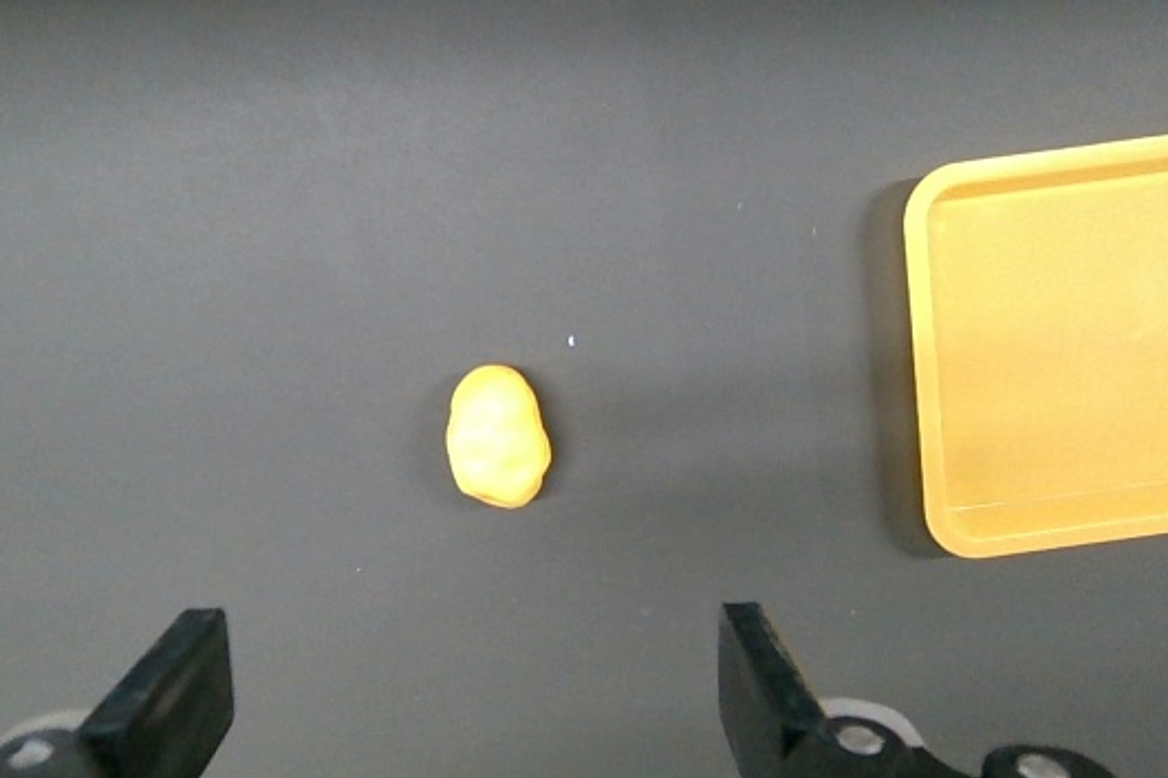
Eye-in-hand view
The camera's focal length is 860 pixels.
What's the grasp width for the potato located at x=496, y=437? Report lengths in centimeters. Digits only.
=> 7.0
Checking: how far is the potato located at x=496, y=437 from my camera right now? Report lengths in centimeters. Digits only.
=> 54.0
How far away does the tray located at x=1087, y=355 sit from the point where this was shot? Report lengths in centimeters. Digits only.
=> 57.8
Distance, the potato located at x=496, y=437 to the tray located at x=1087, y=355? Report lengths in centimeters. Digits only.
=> 40.6
